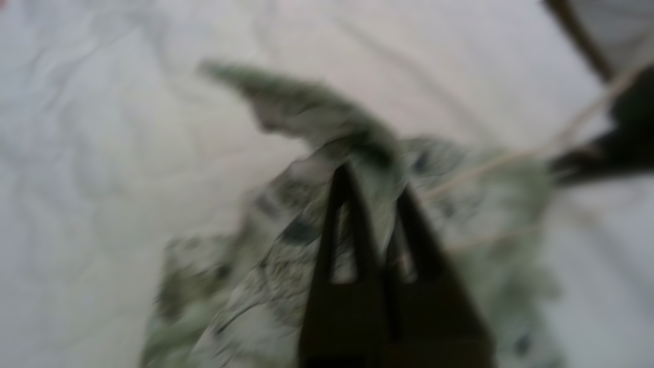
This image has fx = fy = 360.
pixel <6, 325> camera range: 352 mm.
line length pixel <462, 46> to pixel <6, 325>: 619 mm.
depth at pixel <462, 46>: 506 mm.
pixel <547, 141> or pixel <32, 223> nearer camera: Pixel <32, 223>.
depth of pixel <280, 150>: 423 mm.
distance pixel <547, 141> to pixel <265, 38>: 398 mm.
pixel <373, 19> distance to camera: 504 mm.
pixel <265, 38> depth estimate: 479 mm.
